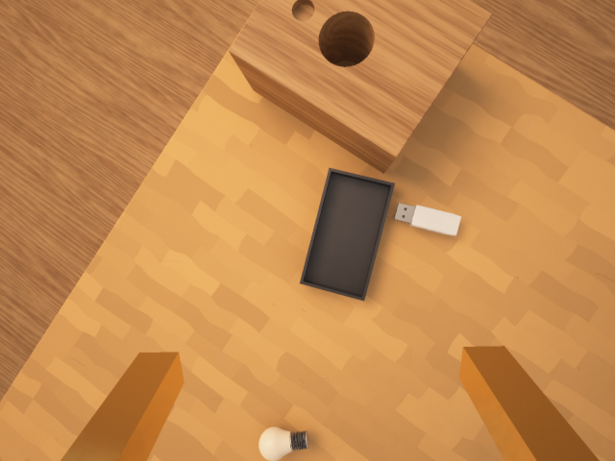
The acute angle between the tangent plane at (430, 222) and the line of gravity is 90 deg.
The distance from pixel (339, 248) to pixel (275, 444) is 6 inches.
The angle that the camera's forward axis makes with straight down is 6 deg.
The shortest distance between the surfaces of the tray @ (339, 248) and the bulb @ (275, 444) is 4 inches.
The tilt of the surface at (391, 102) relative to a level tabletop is 0 deg.
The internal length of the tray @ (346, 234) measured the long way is 3 inches.
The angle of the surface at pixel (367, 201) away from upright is 90 deg.
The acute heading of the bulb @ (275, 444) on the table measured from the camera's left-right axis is 10 deg.
